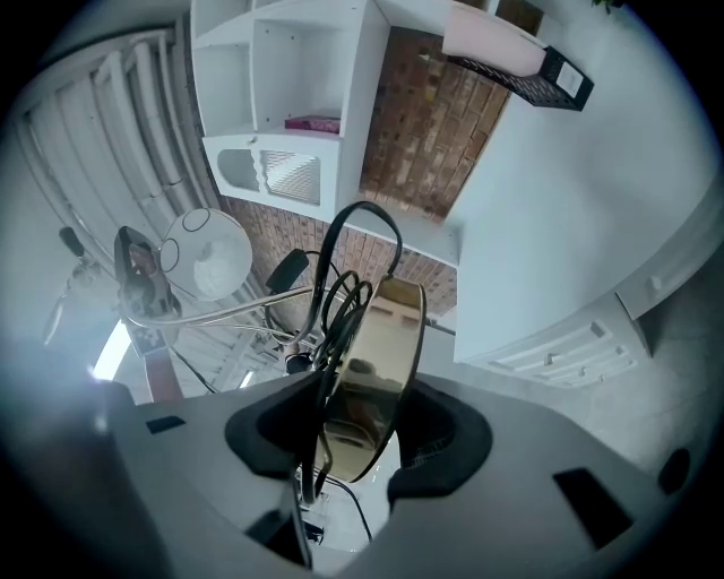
1. Quick one: depth of the spot at pixel 291,241? I need it in millimeters. Just the number.
1304
2. Can you see whether the spot at pixel 427,223 or the spot at pixel 286,134 is farther from the camera?
spot at pixel 427,223
3. Determine whether the spot at pixel 513,310 is located at a distance greater than 110 millimetres from the camera. Answer yes or no.
Yes.
4. Could you estimate how far the spot at pixel 281,323 is from the camera? I need it in millimeters. Just the number.
3692
5. Where along the depth axis is the spot at pixel 275,144, counting from the camera? I need it in millimeters. Just the number.
423
6. distance camera the spot at pixel 332,158
I need it in millimeters. Just the number.
429
7. Say how far the spot at pixel 281,323 is from the spot at pixel 513,310. I need it in millimeters. Just the number.
4095
8. Estimate the true distance between the spot at pixel 275,144 and the spot at pixel 286,134. I need it in millimeters. Just the number.
59
